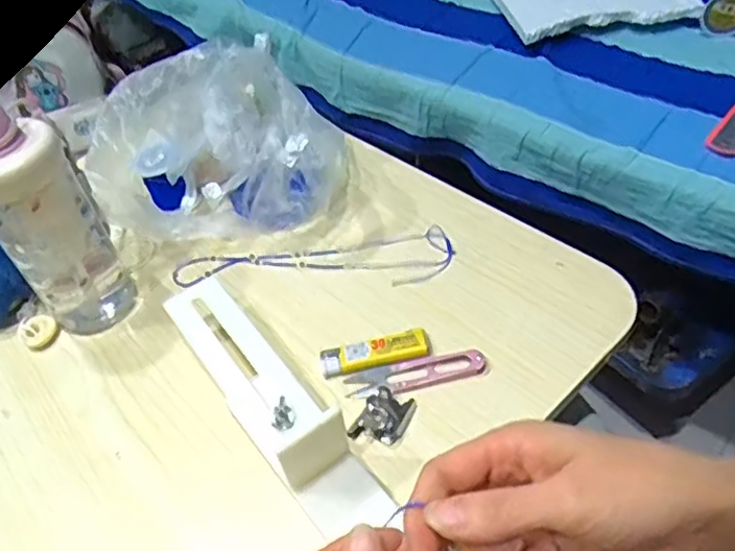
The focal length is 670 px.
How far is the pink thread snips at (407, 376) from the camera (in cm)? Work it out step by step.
Opposite edges: (345, 395), (488, 363)
Actual size ≈ 10.7 cm
Size in pixels = √((488 − 345)² + (395 − 363)²) = 147 px
Distance = focal length × actual size ÷ size in pixels = 670 × 10.7 ÷ 147 = 48.8 cm
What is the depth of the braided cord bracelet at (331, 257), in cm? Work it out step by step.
Opposite edges: (178, 286), (454, 248)
Actual size ≈ 24.3 cm
Size in pixels = √((454 − 178)² + (286 − 248)²) = 279 px
Distance = focal length × actual size ÷ size in pixels = 670 × 24.3 ÷ 279 = 58.4 cm
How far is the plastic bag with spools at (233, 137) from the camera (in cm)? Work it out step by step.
Opposite edges: (85, 160), (347, 160)
Actual size ≈ 24.0 cm
Size in pixels = 347 − 85 = 262 px
Distance = focal length × actual size ÷ size in pixels = 670 × 24.0 ÷ 262 = 61.4 cm
